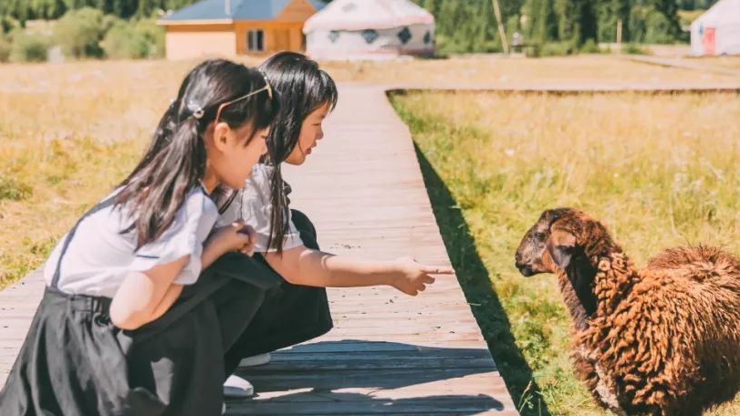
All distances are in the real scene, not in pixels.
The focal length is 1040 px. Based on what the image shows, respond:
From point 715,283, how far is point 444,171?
286 inches

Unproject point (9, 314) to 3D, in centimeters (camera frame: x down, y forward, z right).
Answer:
(49, 479, -167)

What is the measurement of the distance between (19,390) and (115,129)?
497 inches

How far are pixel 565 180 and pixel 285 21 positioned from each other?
126 ft

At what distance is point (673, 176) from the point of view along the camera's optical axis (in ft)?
34.3

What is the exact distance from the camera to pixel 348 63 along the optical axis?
3166 centimetres

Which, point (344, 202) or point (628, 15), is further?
point (628, 15)

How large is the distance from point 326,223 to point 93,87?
65.1ft

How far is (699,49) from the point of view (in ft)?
162

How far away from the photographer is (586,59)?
35.7 meters

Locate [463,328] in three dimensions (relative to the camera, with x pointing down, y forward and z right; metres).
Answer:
(0.51, 4.43, 0.40)

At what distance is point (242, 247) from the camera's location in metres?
3.08

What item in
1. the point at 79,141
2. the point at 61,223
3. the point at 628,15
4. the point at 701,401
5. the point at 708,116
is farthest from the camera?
the point at 628,15

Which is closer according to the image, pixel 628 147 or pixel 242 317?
pixel 242 317

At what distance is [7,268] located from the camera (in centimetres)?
704

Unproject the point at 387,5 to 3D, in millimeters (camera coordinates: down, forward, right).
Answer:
(-8261, 42492, 703)

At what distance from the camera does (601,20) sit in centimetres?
6279

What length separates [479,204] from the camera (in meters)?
9.46

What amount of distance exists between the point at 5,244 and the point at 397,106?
35.5ft

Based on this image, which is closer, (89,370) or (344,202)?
(89,370)

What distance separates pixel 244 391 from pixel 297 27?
149 feet

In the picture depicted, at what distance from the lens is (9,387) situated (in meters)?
3.05

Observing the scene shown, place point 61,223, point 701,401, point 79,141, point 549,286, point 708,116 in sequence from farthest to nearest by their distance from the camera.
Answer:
1. point 708,116
2. point 79,141
3. point 61,223
4. point 549,286
5. point 701,401
